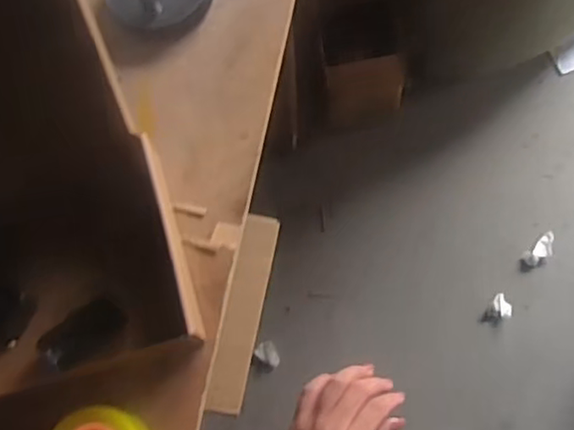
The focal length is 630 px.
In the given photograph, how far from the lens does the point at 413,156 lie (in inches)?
61.48

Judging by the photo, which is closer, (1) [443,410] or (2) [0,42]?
(2) [0,42]

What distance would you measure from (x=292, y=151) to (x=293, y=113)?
0.094 metres

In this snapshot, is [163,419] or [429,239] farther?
[429,239]

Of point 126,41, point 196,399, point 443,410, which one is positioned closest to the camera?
point 196,399

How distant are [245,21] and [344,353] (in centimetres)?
90.6

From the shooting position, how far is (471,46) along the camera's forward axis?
1460mm

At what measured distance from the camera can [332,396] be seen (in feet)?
1.873

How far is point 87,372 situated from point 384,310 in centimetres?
91.8

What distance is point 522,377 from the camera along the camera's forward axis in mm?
1481

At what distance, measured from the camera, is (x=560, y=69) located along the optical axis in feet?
5.670

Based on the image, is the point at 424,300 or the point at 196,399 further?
the point at 424,300

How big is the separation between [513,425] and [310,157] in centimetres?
76.8

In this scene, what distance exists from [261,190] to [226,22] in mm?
657

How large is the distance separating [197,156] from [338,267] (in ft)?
2.570

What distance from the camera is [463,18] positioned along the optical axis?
141.0cm

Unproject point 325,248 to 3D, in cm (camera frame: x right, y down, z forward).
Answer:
(9.5, 8.3, 156.8)

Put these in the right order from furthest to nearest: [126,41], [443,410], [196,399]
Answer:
[443,410], [126,41], [196,399]

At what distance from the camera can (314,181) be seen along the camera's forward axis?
155.4 centimetres

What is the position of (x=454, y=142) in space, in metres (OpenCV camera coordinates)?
(0.411, -0.179, 1.564)

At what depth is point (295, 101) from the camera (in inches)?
57.69

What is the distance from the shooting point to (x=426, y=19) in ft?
4.643

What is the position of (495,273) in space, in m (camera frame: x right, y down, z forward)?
(0.502, 0.141, 1.541)
